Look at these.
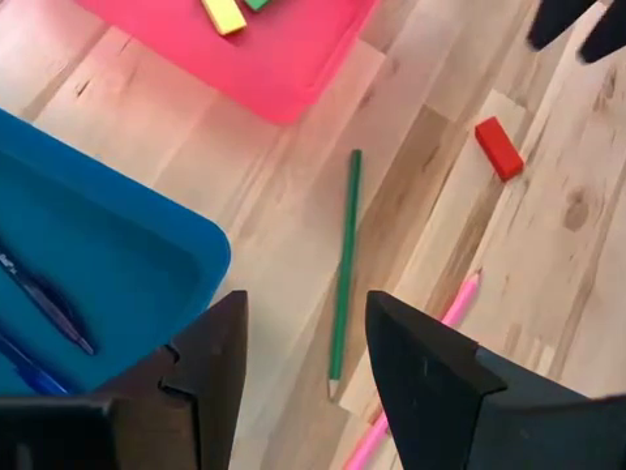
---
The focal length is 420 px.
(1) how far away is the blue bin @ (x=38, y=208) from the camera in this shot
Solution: 250 mm
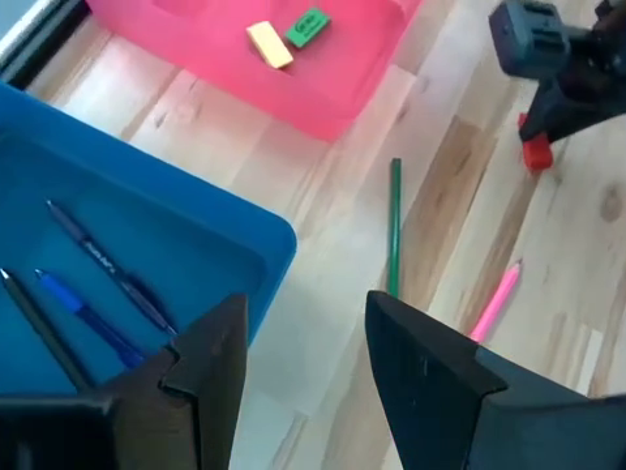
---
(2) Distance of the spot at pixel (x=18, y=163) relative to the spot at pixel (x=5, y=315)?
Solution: 115 mm
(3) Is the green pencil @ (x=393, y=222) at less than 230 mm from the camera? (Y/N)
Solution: N
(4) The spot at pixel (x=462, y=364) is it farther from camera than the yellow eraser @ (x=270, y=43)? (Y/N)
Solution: N
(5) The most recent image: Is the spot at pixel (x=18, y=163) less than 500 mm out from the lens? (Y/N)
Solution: Y
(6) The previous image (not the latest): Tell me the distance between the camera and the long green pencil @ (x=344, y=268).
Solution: 297 mm
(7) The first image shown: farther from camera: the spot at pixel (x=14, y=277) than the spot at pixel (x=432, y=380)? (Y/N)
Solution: Y
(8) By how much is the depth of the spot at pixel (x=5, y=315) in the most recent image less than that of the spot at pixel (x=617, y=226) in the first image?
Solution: 96 mm
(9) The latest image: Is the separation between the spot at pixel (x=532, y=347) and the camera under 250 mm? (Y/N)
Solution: N
